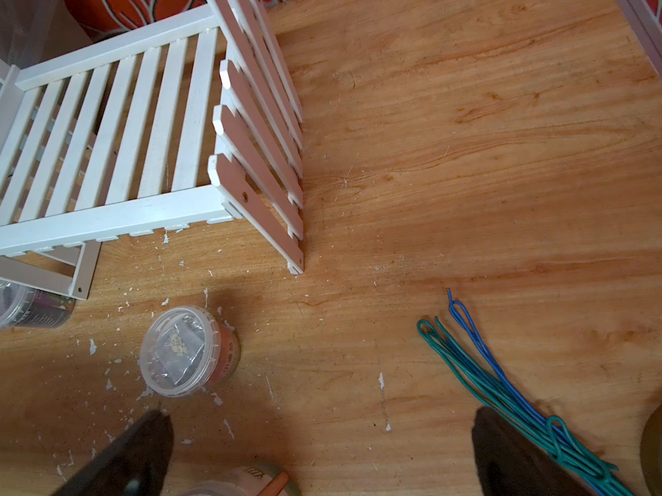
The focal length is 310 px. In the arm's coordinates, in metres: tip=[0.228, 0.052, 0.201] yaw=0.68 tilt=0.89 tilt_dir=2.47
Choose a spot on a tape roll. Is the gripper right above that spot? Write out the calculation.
Tape roll: pixel (659, 454)
Spot straight below the gripper: (377, 402)
Gap right in the picture ≈ 0.177 m
Gap up in the picture ≈ -0.023 m
Picture right, in the arm's axes = (cos(yaw), sin(yaw)) = (cos(0.68), sin(0.68)) = (0.778, 0.629)
Picture up, in the arm's axes = (-sin(yaw), cos(yaw)) = (-0.629, 0.778)
Move = gap right × picture right + gap up × picture up = 0.177 × (0.778, 0.629) + (-0.023) × (-0.629, 0.778) = (0.152, 0.093) m
Target = tip + move = (0.228, 0.052) + (0.152, 0.093) = (0.380, 0.145) m
Length of the move = √(0.152² + 0.093²) = 0.178 m
Lined up (within 0.02 m)? 0.178 ≥ 0.02, so no
